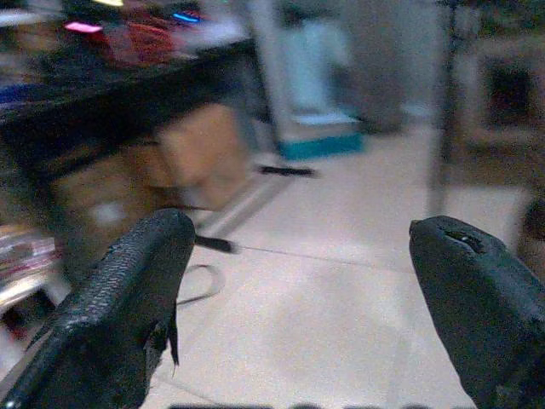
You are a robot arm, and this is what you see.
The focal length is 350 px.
sensor-to-spot at (450, 248) distance:
7.7 centimeters
sensor-to-spot at (494, 316) distance:
6.5 centimeters
sensor-to-spot at (135, 340) distance:
6.6 centimeters
sensor-to-spot at (93, 381) distance:
5.9 centimeters
